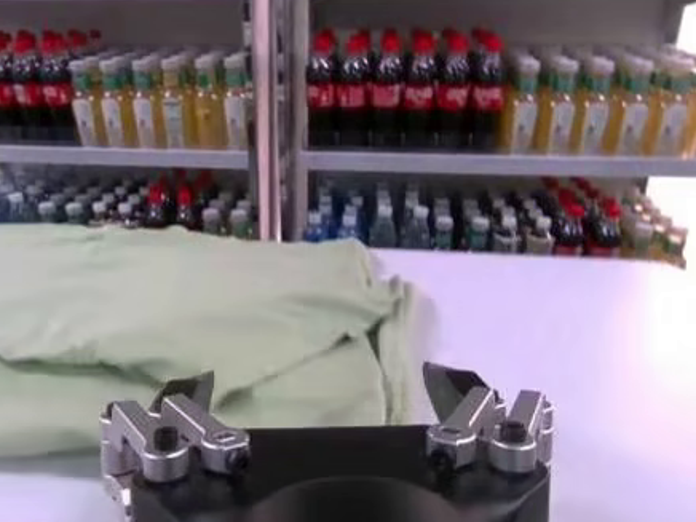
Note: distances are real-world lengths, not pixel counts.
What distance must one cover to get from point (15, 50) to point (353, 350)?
1229mm

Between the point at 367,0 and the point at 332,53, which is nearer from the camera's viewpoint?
the point at 332,53

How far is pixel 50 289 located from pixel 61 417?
16.7 centimetres

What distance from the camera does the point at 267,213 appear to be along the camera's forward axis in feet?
3.70

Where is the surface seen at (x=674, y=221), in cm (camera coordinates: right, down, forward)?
(97.2, -11.9, 165.0)

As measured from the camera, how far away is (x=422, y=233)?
4.004 feet

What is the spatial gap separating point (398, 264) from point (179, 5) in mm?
1234

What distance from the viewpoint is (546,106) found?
112.2cm

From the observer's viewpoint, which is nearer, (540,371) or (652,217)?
(540,371)

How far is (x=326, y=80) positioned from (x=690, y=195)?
1.16 meters

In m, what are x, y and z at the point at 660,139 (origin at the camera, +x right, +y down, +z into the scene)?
(0.641, -0.250, 1.137)

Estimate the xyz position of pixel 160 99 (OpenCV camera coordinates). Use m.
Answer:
(-0.424, -0.363, 1.167)

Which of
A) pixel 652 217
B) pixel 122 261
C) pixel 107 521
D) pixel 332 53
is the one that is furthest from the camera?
pixel 652 217

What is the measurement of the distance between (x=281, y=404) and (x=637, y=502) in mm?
181

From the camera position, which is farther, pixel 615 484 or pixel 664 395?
pixel 664 395

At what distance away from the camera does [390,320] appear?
385 mm

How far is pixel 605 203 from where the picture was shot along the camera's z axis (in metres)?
1.24

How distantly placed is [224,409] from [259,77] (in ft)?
2.79

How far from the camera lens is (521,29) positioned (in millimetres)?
1376

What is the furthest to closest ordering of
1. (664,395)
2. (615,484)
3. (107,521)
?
(664,395) → (615,484) → (107,521)

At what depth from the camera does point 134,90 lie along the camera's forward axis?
117.6 centimetres

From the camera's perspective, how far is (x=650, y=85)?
1124 mm

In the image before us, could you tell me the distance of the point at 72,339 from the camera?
0.35 meters
